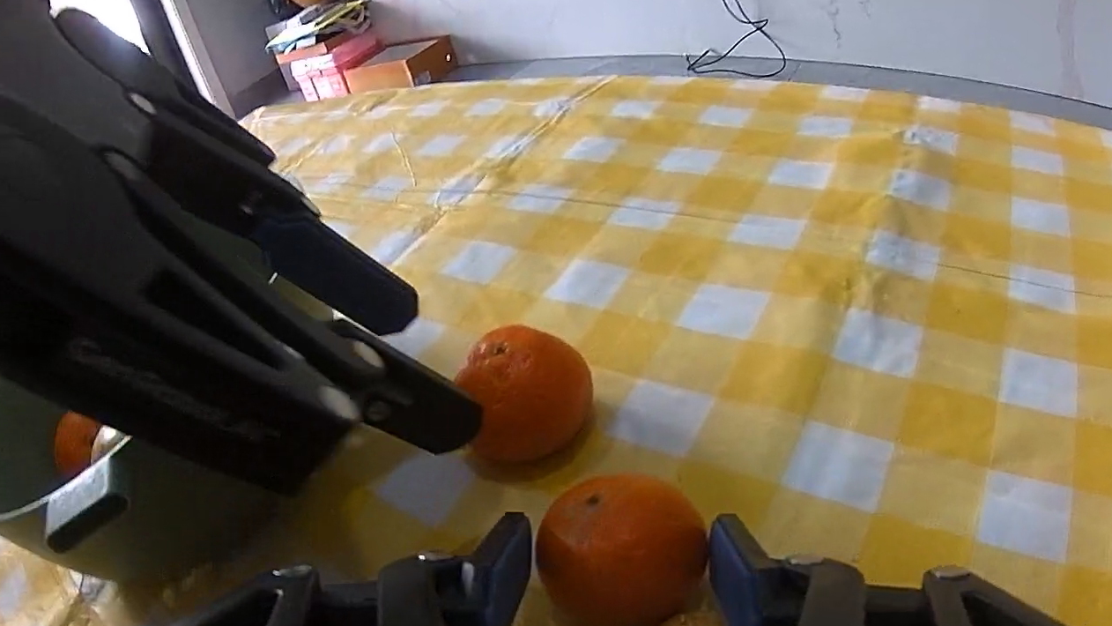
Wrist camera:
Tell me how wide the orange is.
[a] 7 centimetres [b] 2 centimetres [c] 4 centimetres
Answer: [c] 4 centimetres
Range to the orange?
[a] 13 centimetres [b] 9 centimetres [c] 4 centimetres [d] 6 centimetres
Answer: [a] 13 centimetres
